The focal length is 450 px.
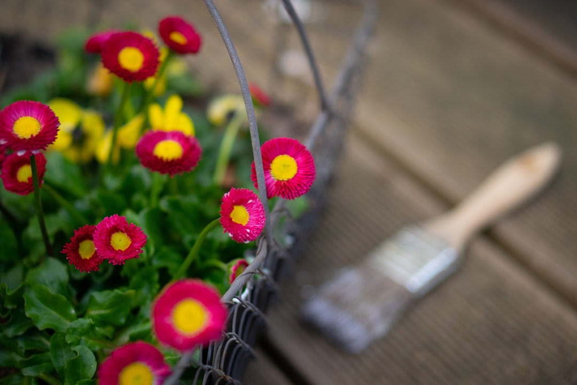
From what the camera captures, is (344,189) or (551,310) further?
(344,189)

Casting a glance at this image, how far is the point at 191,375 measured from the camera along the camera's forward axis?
0.33 m

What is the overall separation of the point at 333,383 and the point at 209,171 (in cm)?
27

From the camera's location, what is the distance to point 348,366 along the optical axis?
48 centimetres

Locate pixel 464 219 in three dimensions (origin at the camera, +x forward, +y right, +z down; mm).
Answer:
(600, 234, 36)

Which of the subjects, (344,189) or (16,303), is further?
(344,189)

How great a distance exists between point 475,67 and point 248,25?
0.43 meters

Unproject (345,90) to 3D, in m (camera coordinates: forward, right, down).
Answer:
(0.50, 0.06, -0.11)

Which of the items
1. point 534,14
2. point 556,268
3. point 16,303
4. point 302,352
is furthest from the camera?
point 534,14

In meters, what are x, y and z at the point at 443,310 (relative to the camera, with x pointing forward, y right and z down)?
(0.54, 0.18, 0.14)

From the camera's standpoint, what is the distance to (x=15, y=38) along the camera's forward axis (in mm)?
659

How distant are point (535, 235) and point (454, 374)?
0.82 ft

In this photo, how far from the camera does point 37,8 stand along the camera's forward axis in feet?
2.59

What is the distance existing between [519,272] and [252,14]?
2.16 feet

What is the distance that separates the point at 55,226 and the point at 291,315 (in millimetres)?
263

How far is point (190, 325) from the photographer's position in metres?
0.22

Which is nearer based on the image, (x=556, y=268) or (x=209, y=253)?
(x=209, y=253)

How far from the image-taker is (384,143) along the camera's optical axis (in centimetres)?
72

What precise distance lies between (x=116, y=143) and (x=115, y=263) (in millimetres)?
175

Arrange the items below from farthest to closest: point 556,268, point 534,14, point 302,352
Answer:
point 534,14
point 556,268
point 302,352

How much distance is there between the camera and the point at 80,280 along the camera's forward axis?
0.39 metres

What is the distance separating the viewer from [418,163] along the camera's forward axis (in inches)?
27.1

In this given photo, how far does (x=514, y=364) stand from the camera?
0.49m
